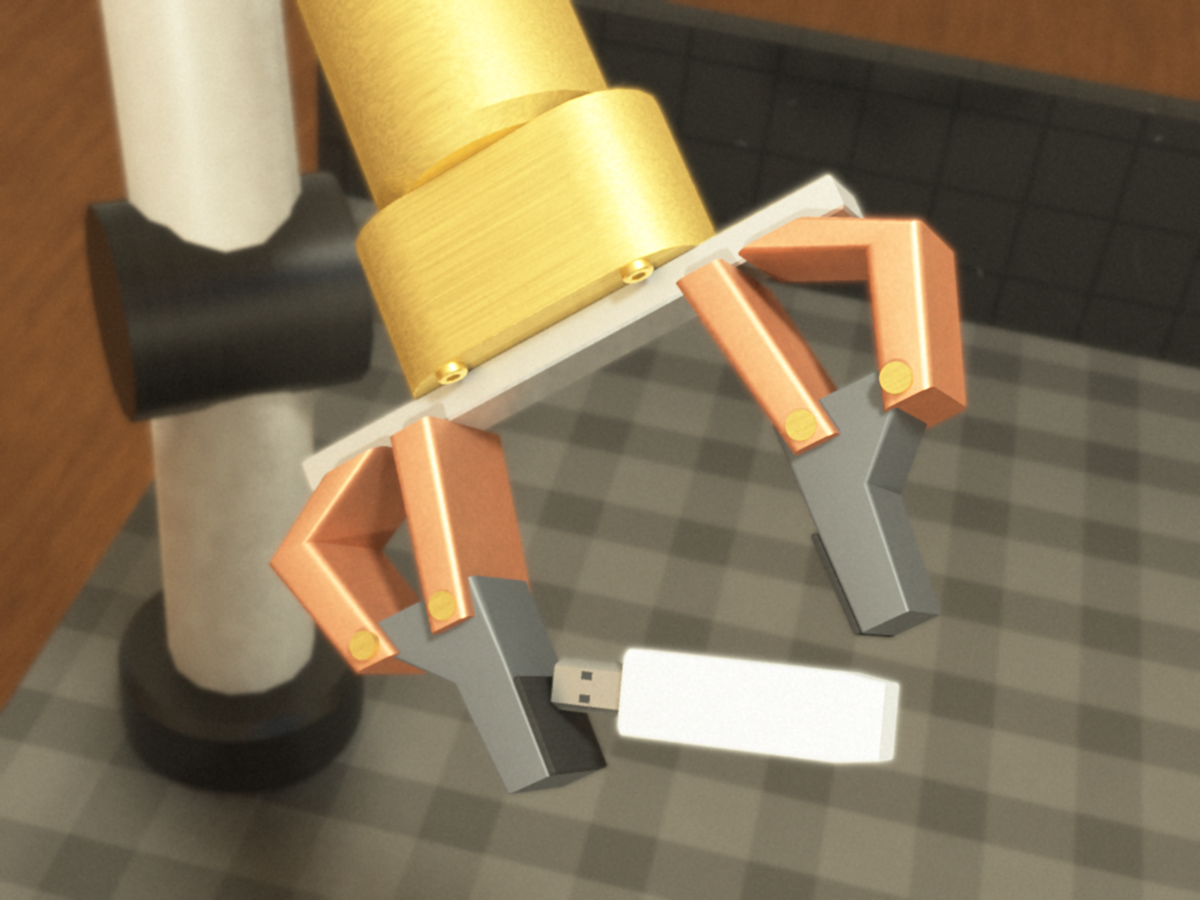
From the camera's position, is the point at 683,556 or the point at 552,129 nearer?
the point at 552,129

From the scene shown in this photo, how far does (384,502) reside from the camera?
30.5cm

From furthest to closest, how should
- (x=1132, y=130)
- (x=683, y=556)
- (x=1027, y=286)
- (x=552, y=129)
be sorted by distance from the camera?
(x=1027, y=286)
(x=1132, y=130)
(x=683, y=556)
(x=552, y=129)

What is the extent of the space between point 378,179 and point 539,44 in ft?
0.11

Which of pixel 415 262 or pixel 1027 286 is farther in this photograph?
pixel 1027 286

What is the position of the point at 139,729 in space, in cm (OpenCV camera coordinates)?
(-16.0, 9.7, 64.3)

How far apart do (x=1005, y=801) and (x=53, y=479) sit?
3.964 feet

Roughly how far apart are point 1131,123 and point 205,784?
19.54 inches

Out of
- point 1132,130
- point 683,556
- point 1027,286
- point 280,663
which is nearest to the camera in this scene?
point 280,663

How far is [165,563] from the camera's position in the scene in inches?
24.39

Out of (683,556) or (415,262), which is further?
(683,556)

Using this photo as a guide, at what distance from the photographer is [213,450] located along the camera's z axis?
0.57 m

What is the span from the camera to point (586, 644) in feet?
2.36

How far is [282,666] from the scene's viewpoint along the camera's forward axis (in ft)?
2.10

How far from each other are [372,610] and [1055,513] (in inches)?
22.32

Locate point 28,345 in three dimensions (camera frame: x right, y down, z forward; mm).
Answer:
(-568, -104, 1842)

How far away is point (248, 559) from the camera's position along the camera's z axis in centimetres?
59.9

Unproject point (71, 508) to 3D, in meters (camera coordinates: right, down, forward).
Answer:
(-0.475, 0.053, 1.666)

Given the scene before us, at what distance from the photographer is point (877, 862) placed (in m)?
0.65

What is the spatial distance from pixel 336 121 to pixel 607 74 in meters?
0.14

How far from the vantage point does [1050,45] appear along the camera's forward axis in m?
2.57

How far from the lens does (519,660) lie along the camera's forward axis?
0.28 metres

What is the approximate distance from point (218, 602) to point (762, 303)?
1.219 ft
